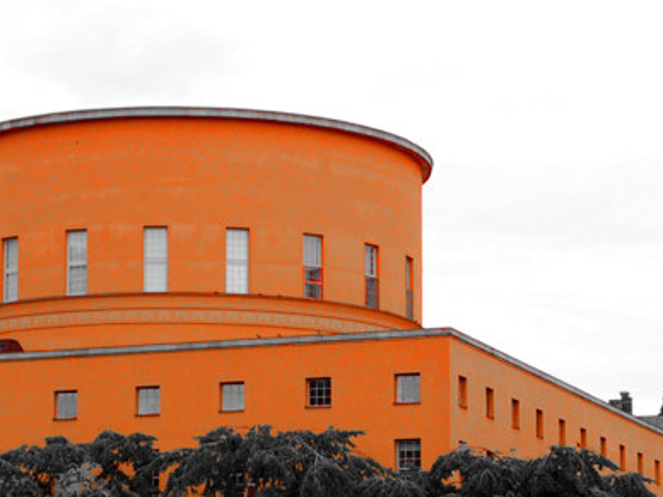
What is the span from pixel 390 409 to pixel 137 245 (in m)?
11.7

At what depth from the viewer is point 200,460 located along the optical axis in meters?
59.1

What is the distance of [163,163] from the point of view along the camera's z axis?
7159cm

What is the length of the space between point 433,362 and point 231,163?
1140 cm

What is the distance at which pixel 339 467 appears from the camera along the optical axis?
190ft

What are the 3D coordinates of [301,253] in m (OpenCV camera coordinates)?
(-1.05, 0.18, 72.56)

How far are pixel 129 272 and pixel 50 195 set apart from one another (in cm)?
411

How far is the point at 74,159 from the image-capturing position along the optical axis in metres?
72.4

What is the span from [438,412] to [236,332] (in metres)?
9.40

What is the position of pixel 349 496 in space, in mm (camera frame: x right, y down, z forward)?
(510, 6960, 57835)

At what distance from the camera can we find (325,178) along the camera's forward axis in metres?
73.3

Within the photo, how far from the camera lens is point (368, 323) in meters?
73.7

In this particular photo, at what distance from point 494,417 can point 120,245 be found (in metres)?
14.2

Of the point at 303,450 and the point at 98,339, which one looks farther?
the point at 98,339

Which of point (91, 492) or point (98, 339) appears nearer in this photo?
point (91, 492)

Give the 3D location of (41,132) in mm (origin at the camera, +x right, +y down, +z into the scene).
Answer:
(-10270, -4128, 73040)

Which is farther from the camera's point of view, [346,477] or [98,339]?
[98,339]

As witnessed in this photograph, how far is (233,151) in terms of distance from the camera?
2824 inches

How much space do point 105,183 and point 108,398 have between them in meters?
8.24

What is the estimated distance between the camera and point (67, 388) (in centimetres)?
6836

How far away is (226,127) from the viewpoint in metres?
71.6
